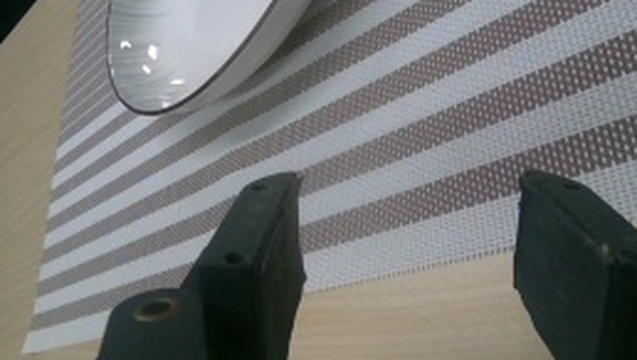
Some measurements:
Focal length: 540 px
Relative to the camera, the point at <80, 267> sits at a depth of 35 centimeters.
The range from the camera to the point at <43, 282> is 39 centimeters.
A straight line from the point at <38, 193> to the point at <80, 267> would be 12 centimeters long.
